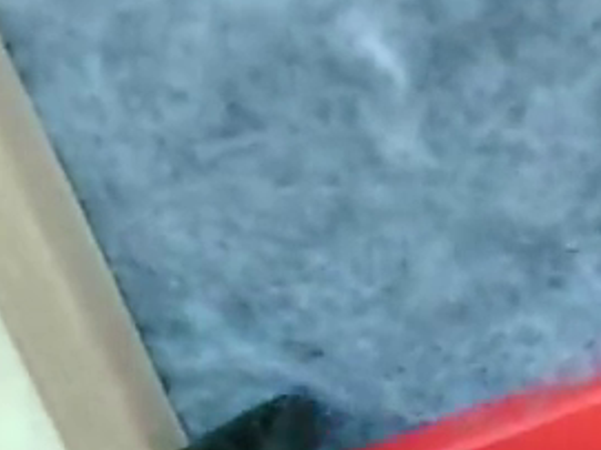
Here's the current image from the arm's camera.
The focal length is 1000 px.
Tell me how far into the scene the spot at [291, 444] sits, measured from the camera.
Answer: 10.7 centimetres.
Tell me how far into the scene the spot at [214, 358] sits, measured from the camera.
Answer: 11.9 centimetres.
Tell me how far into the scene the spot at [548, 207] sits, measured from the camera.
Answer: 10.6 centimetres.
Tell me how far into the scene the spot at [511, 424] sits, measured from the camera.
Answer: 10.9 centimetres.
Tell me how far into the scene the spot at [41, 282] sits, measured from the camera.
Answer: 11.1 centimetres.
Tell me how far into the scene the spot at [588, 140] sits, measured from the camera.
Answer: 10.2 centimetres.
